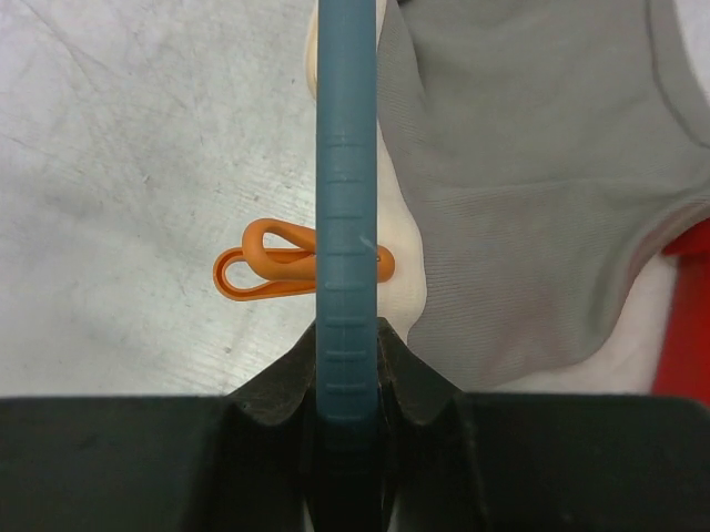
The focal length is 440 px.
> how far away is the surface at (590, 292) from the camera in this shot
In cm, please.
It's about 22 centimetres away.
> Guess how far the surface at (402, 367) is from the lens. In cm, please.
I'd estimate 9 centimetres.
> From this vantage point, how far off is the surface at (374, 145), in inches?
3 inches.
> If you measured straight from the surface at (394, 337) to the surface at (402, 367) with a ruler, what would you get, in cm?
Around 2 centimetres.
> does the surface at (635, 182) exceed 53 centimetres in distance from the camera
Nope
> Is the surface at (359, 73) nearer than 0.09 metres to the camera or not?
Yep
